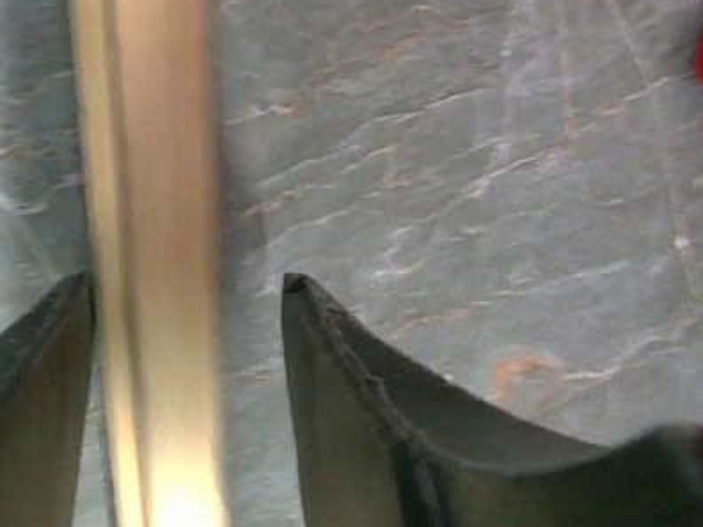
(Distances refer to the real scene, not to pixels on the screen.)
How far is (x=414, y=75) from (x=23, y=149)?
82 mm

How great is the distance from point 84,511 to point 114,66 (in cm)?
10.5

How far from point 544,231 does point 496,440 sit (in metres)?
0.128

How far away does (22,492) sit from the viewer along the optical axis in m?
0.080

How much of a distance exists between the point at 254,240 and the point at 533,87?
0.233 ft

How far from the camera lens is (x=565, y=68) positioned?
0.593ft

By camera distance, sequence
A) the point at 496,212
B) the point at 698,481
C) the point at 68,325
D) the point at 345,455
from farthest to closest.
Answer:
the point at 496,212, the point at 68,325, the point at 345,455, the point at 698,481

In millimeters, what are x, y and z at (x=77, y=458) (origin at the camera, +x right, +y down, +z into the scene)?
(-42, 31, 116)

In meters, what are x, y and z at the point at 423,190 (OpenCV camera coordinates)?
(0.015, -0.016, 0.178)

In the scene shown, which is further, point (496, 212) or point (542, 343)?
point (542, 343)

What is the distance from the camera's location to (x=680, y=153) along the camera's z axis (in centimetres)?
20.5

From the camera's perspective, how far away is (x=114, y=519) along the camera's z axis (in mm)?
177

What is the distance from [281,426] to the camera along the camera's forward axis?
0.187m

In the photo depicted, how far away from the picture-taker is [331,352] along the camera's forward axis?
104 millimetres

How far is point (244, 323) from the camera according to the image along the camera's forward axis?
17.1 centimetres

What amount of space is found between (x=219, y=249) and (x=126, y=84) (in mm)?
43

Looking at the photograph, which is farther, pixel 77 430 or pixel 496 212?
pixel 496 212

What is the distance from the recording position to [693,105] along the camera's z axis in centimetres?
20.1

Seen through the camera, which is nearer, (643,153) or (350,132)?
(350,132)

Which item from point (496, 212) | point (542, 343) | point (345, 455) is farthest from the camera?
point (542, 343)

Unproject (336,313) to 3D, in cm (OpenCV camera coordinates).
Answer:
(-0.3, 0.8, 12.2)

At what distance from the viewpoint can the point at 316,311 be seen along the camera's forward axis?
0.121m

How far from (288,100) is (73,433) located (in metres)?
0.078
